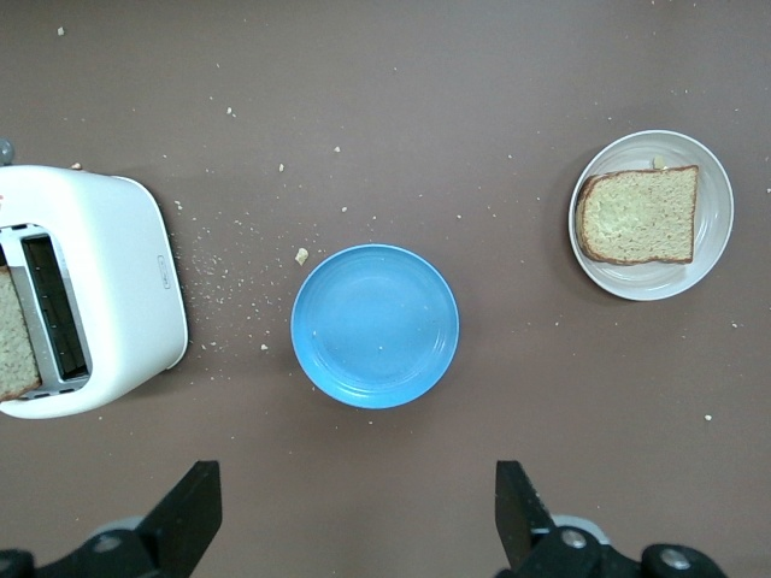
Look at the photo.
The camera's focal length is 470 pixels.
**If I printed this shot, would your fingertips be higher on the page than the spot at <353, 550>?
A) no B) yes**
B)

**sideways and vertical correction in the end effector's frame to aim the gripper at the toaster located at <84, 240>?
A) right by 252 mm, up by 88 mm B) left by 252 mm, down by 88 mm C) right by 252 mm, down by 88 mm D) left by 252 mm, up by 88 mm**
D)

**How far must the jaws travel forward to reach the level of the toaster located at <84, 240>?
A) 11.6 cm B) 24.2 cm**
B)

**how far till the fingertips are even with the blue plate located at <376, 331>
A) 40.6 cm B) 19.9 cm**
A)

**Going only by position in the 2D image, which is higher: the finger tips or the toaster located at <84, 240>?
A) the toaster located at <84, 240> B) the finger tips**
A)

